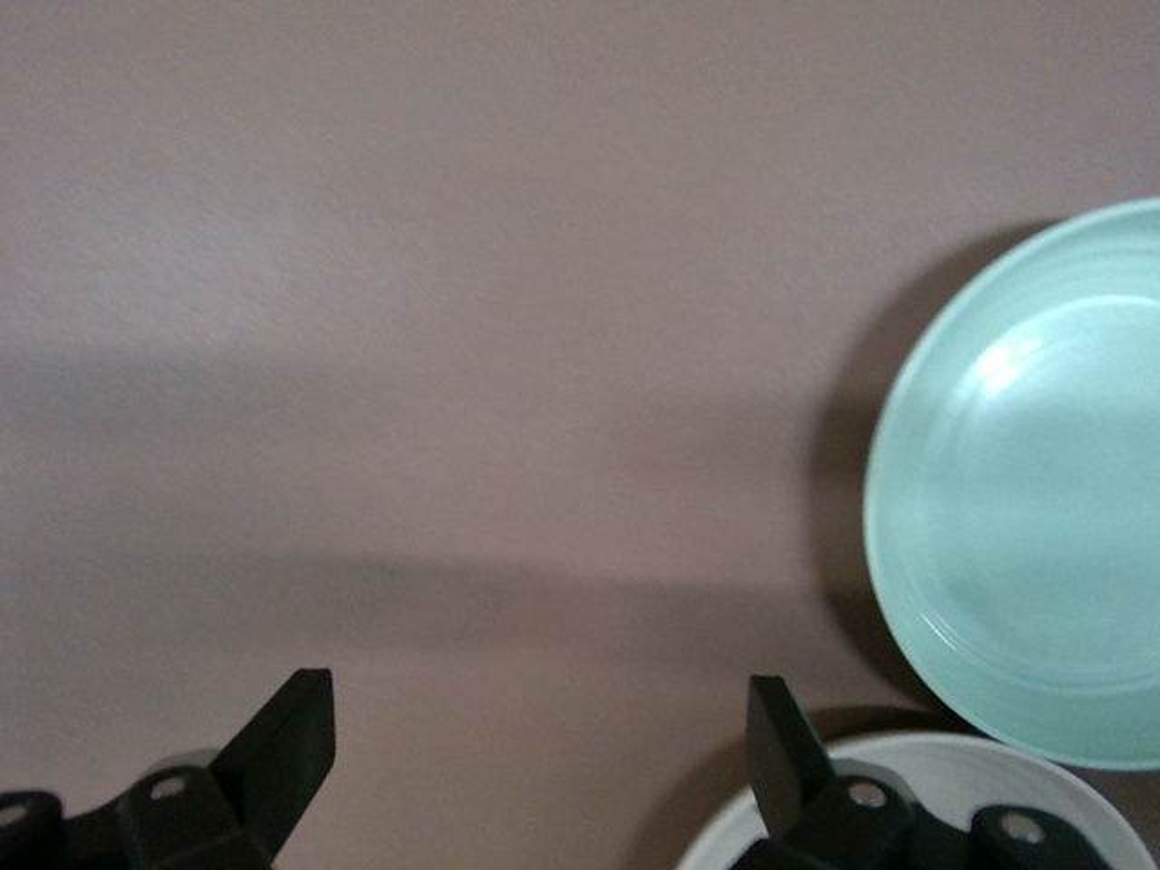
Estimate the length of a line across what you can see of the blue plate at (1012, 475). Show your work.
True size ~ 17.2 cm
Edges: (1012, 251), (1012, 744)
Size in pixels = 744 - 251 = 493 px
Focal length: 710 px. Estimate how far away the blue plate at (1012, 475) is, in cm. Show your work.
Depth = focal length * true size / size in pixels = 710 * 17.2 / 493 = 24.8 cm
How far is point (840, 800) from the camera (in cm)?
10.3
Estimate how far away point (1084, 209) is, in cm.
25.0
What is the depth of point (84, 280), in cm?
24.8
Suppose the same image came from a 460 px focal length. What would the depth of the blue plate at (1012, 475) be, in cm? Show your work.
Depth = focal length * true size / size in pixels = 460 * 17.2 / 493 = 16.0 cm
